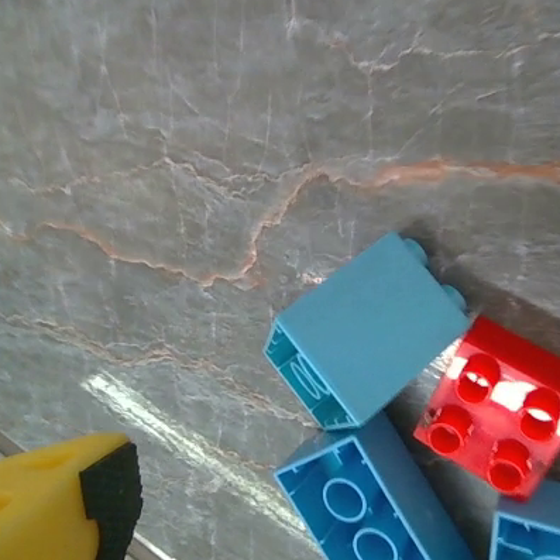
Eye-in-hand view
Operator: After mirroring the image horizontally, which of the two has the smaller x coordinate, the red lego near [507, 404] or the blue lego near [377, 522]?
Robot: the red lego
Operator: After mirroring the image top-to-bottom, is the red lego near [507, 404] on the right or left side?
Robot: right
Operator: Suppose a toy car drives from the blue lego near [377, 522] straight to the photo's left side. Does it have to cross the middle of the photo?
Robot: yes
